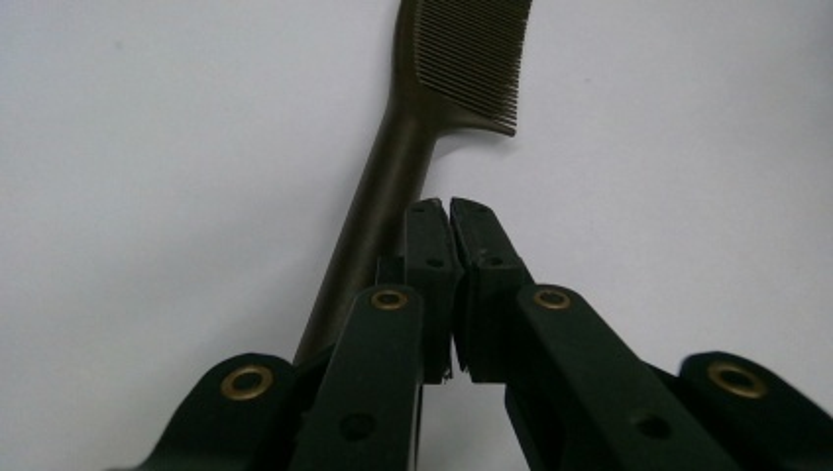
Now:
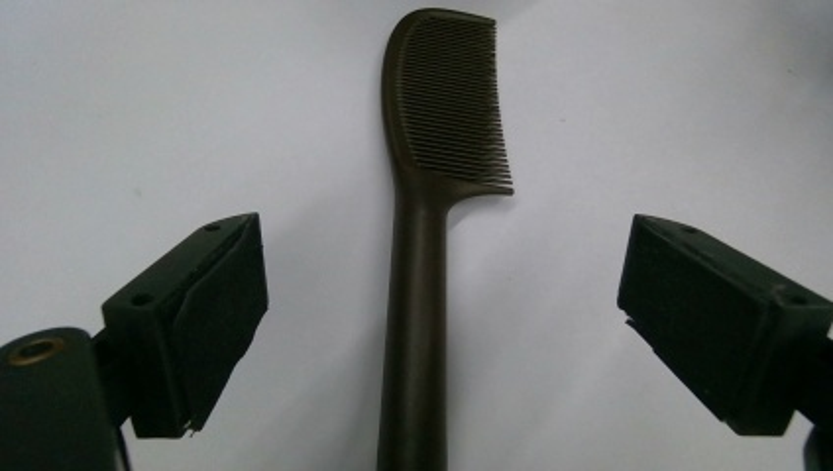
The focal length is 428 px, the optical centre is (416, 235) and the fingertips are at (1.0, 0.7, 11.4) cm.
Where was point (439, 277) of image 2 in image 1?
[411, 194]
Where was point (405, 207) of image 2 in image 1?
[395, 115]
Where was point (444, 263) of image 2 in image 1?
[421, 184]
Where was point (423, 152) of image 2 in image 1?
[429, 71]
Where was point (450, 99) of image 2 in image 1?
[473, 28]
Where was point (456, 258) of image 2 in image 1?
[436, 186]
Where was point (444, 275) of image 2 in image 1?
[418, 194]
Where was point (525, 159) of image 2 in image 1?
[537, 108]
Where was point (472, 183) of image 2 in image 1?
[474, 114]
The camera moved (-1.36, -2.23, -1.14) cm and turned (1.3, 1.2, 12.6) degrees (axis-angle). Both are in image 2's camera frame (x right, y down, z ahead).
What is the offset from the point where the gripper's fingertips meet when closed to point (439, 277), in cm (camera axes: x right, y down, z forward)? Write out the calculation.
In image 1: (411, 194)
Lens distortion: small
Without the rotation = (411, 194) rotated by (-1.3, -1.2, -12.6) degrees = (394, 207)
Shift in y = 207 - 277 = -70 px
Pixels from centre = 207 - 235 = -28 px
Depth = (focal length * move down - pixels from centre * move ahead) / shift = (428 * (-2.23) - (-28) * (-1.14)) / (-70) = (-954.44 - 31.92) / (-70) = -986.36 / (-70) = 14.1 cm
Right of the camera = (x - centre x) * depth / focal length = (439 - 416) * 14.1 / 428 = 0.8 cm
Down from the camera = (y - centre y) * depth / focal length = (277 - 235) * 14.1 / 428 = 1.4 cm
Offset = (right, down, depth) - fingertips = (0.8, 1.4, 14.1) - (1.0, 0.7, 11.4) = (-0.2, 0.7, 2.7) cm
Between the fingers? no
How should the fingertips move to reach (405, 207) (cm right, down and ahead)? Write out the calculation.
In image 1: (395, 115)
Lens distortion: small
Without the rotation = (395, 115) rotated by (-1.3, -1.2, -12.6) degrees = (362, 134)
Shift in y = 134 - 207 = -73 px
Pixels from centre = 134 - 235 = -101 px
Depth = (focal length * move down - pixels from centre * move ahead) / shift = (428 * (-2.23) - (-101) * (-1.14)) / (-73) = (-954.44 - 115.14) / (-73) = -1069.58 / (-73) = 14.7 cm
Right of the camera = (x - centre x) * depth / focal length = (405 - 416) * 14.7 / 428 = -0.4 cm
Down from the camera = (y - centre y) * depth / focal length = (207 - 235) * 14.7 / 428 = -1.0 cm
Offset = (right, down, depth) - fingertips = (-0.4, -1.0, 14.7) - (1.0, 0.7, 11.4) = (-1.4, -1.7, 3.3) cm
Between the fingers? no
